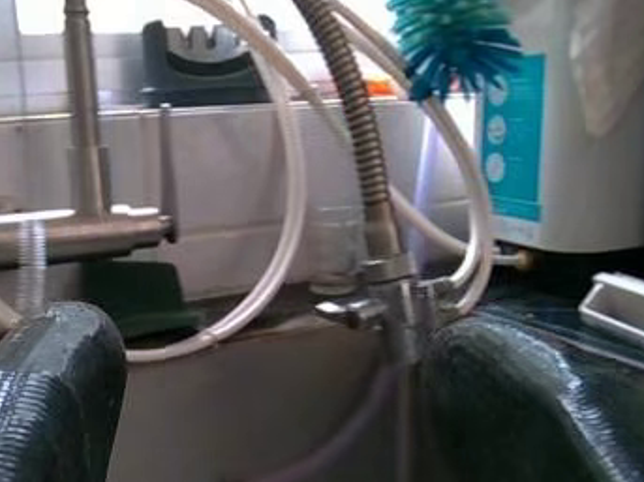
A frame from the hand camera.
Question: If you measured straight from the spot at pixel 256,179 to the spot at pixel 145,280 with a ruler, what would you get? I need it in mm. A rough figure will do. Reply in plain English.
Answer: Roughly 104 mm in a straight line.

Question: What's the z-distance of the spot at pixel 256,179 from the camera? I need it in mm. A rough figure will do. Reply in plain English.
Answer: Maybe 507 mm.

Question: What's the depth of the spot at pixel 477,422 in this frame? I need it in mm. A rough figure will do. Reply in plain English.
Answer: 91 mm or so.

